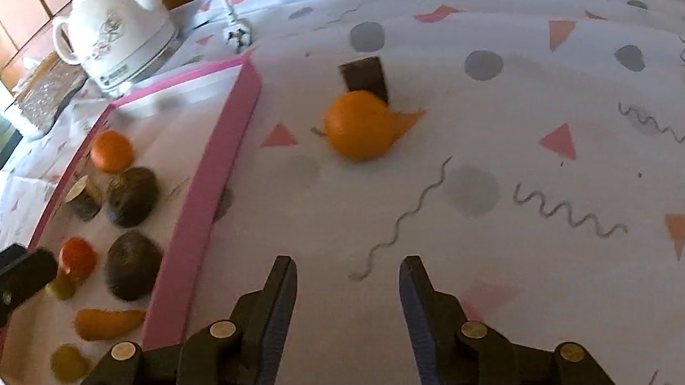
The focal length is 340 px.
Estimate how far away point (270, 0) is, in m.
0.40
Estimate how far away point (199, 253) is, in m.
0.17
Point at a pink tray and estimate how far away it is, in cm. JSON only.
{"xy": [184, 124], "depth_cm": 27.0}
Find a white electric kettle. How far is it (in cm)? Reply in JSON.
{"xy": [120, 31], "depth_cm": 33.5}
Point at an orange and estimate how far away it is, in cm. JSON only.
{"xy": [359, 124], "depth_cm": 18.4}
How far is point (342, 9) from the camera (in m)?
0.34
